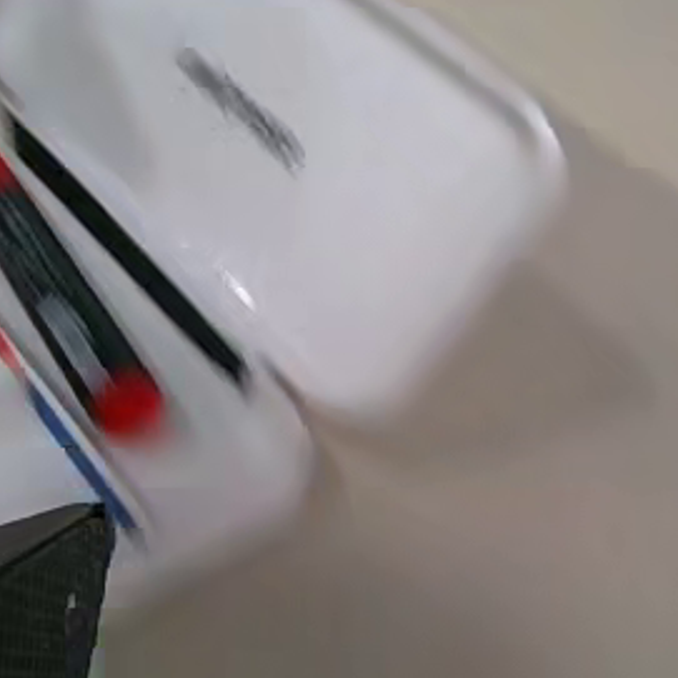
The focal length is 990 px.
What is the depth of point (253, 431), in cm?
25.2
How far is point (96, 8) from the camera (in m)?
0.309
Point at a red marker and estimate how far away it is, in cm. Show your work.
Location: (116, 386)
Edges: (22, 302), (76, 266)
Apparent size = √((76 − 22)² + (302 − 266)²) = 65 px
Physical size ≈ 1.8 cm
Distance from the camera = focal length × physical size ÷ apparent size = 990 × 1.8 ÷ 65 = 27.4 cm
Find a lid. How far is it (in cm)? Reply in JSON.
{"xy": [339, 173], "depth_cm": 27.4}
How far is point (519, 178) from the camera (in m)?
0.244
